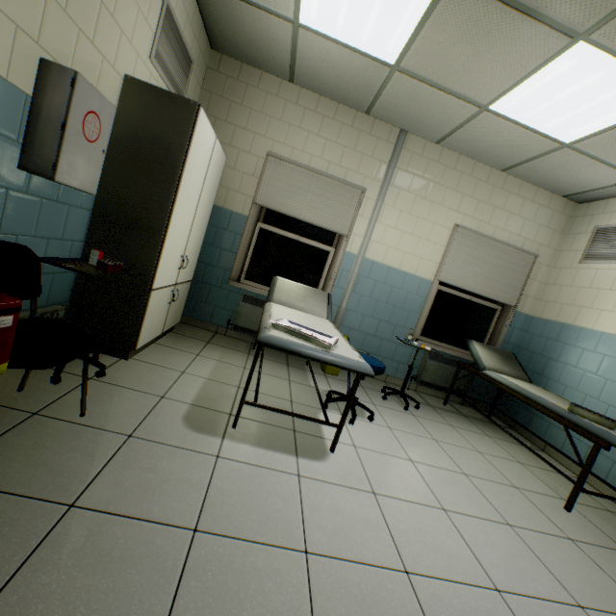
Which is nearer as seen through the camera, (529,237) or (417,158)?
(417,158)

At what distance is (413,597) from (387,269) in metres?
3.51

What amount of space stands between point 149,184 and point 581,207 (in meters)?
5.45

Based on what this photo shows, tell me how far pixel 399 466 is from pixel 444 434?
1.20 m

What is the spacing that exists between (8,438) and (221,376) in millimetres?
1552

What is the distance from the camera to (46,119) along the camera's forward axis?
1656 mm

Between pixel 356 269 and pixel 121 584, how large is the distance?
3.71 meters

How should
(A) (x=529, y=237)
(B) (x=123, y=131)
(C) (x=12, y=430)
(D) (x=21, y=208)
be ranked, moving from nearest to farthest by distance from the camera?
(C) (x=12, y=430) → (D) (x=21, y=208) → (B) (x=123, y=131) → (A) (x=529, y=237)

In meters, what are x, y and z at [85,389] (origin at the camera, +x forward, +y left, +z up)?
(1.74, 1.26, -0.46)

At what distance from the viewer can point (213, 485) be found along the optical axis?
5.19 ft

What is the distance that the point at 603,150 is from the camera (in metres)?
3.14

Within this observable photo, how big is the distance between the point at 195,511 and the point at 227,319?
2.94 m

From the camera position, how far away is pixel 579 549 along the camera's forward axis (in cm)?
208

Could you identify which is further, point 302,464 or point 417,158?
point 417,158

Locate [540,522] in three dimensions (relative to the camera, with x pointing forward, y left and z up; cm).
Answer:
(224, -169, -156)

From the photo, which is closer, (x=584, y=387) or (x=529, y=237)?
(x=584, y=387)

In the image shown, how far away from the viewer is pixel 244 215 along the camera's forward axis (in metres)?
3.99

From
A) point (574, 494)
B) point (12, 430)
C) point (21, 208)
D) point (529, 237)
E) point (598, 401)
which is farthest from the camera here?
point (529, 237)

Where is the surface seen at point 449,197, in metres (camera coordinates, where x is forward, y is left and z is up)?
(4.22, -1.94, 1.51)

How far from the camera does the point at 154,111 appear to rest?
2311 mm

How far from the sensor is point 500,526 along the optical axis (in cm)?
203

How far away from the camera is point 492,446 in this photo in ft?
11.2

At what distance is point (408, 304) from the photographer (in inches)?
173
